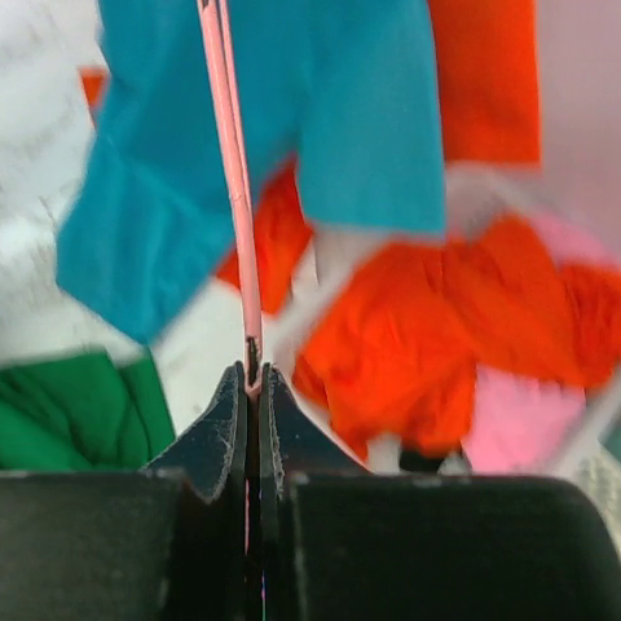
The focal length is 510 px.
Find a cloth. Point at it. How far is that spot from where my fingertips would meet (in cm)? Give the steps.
Where the fingertips would meet: pixel (256, 382), depth ~ 14.9 cm
Cloth: pixel (390, 361), depth ~ 44.9 cm
Ahead = object depth - fingertip depth = 44.9 - 14.9 = 30.0 cm
Right of the fingertips ~ 11.5 cm
Down from the fingertips ~ 2.4 cm
Total distance = sqrt(ahead**2 + right**2 + down**2) = sqrt(30.0**2 + 11.5**2 + 2.4**2) = 32.2 cm
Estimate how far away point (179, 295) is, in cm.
53.0
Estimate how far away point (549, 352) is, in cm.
46.8
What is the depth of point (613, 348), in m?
0.482
